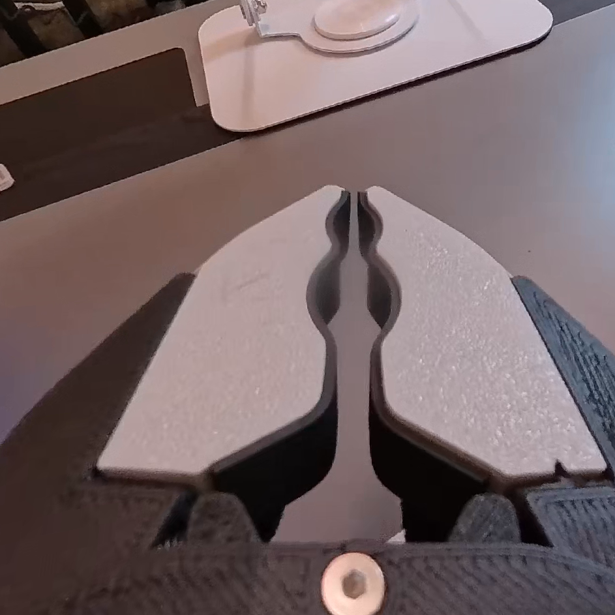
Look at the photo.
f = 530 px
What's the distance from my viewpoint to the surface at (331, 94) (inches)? Roughly 12.1 in
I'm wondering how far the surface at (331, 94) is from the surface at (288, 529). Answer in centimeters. Roughly 23.6 cm
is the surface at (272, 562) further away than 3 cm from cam Yep
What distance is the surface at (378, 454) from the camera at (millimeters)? Roughly 80 mm
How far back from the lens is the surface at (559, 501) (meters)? Roughly 0.063 m
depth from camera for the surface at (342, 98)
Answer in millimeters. Roughly 302 mm
